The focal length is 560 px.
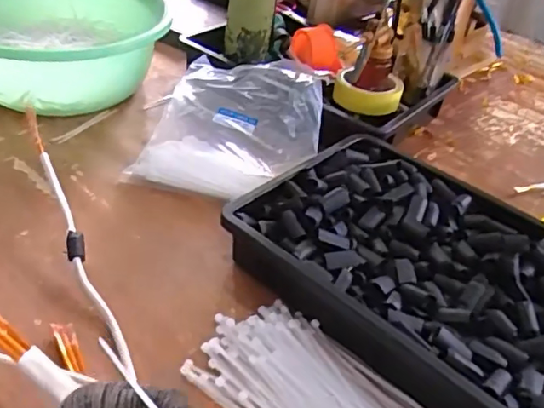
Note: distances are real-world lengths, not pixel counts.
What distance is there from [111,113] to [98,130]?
0.042 meters

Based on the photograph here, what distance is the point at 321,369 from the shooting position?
47.3 cm

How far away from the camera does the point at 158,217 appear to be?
0.613 metres

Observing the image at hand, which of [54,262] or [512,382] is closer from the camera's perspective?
[512,382]

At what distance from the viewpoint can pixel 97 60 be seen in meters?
0.650

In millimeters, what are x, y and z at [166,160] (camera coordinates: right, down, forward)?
(-125, -52, 649)

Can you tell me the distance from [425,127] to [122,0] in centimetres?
50.6

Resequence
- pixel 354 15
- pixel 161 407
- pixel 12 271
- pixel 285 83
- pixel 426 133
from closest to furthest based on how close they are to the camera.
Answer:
pixel 161 407 → pixel 12 271 → pixel 285 83 → pixel 426 133 → pixel 354 15

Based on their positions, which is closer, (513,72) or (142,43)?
(142,43)

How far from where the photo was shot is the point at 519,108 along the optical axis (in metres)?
0.934

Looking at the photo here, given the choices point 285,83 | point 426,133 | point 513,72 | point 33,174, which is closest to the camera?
point 33,174

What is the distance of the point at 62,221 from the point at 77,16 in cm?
43.2

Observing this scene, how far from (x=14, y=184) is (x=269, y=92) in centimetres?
33.0

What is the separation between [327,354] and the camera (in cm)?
48.3

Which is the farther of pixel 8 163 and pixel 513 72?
pixel 513 72

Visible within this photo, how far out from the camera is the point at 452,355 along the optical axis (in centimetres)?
44.7

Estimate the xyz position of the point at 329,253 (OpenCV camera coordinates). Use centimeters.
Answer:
(5.1, 4.3, 50.9)

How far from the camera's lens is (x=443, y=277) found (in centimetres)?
52.5

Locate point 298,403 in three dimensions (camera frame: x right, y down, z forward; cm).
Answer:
(2.0, 15.5, 45.1)

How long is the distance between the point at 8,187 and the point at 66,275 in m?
0.161

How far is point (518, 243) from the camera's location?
0.549 metres

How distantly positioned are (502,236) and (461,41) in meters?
0.588

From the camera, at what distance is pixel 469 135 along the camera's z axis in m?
0.834
